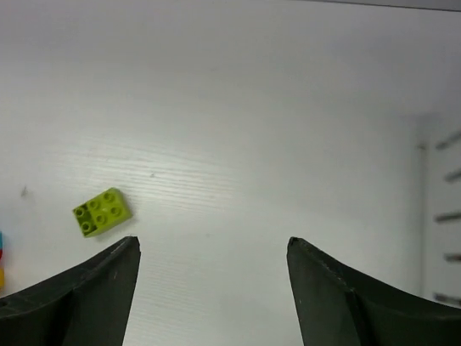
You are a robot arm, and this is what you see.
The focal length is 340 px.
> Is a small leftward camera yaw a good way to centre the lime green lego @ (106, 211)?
Yes.
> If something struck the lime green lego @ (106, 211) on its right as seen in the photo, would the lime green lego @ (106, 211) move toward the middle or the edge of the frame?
The edge.
